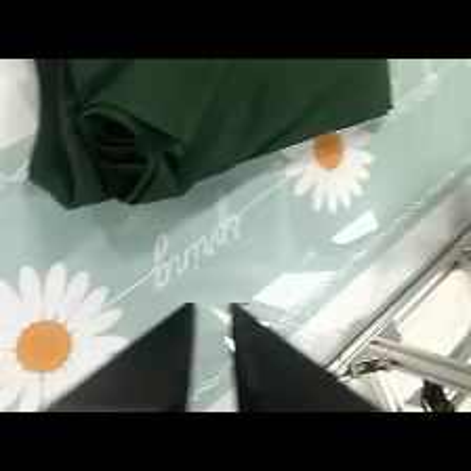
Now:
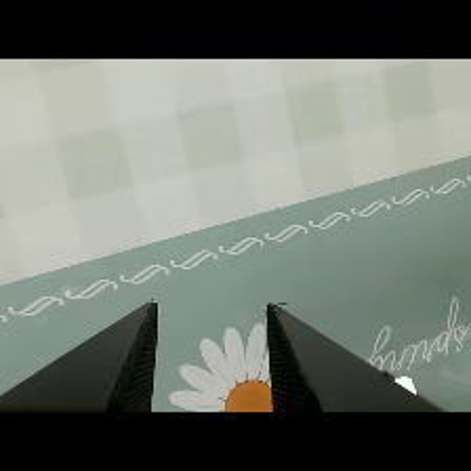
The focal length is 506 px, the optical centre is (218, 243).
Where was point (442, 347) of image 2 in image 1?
[221, 239]
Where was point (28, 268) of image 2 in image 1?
out of view
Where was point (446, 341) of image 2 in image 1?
[224, 232]
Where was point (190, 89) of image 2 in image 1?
out of view
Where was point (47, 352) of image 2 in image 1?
out of view
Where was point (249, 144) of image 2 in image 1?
out of view
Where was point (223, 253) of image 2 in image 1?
out of view
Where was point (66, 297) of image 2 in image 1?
out of view
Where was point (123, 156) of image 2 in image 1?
out of view
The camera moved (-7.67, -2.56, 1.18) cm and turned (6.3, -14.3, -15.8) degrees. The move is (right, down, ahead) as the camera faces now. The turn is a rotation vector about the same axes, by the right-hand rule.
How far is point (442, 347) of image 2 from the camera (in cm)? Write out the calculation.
Same point in image 1: (221, 239)
Lens distortion: small
Corrected for the turn = (221, 239) rotated by (-6.3, 14.3, 15.8) degrees = (342, 314)
Disparity in x = 342 - 442 = -100 px
Pixels from centre = 342 - 218 = 124 px
Depth = (focal length * move right - pixels from centre * move ahead) / disparity = (506 * (-7.67) - 124 * 1.18) / (-100) = (-3881.02 - 146.32) / (-100) = -4027.34 / (-100) = 40.3 cm
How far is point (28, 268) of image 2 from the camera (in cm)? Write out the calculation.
Same point in image 1: out of view, so can't triangulate
Estimated depth: about 30.8 cm
